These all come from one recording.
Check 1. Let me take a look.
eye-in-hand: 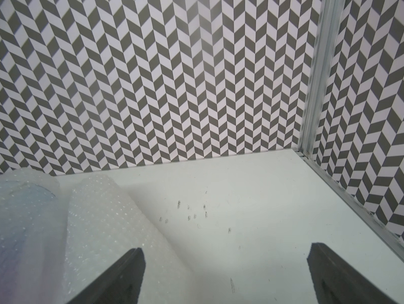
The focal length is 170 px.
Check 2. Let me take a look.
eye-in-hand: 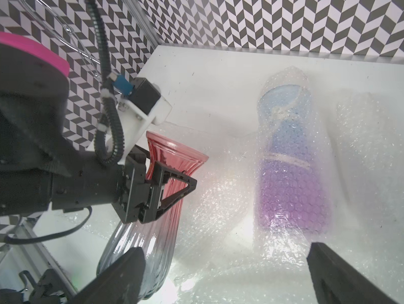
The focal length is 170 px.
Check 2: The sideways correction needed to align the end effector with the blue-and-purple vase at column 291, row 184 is 11.3cm to the right.
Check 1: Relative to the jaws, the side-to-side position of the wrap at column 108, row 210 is 13.5cm to the left.
